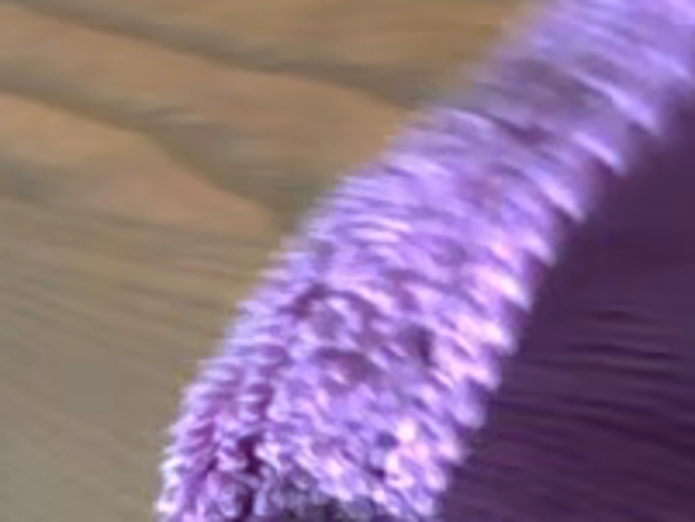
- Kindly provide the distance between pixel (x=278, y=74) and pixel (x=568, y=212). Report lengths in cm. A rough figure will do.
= 6
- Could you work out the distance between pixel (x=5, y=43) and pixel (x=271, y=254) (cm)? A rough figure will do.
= 8
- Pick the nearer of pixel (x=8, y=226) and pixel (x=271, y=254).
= pixel (x=271, y=254)
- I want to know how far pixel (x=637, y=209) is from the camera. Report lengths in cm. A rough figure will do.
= 12
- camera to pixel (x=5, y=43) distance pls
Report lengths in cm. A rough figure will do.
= 21
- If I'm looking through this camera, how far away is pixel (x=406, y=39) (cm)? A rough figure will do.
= 14
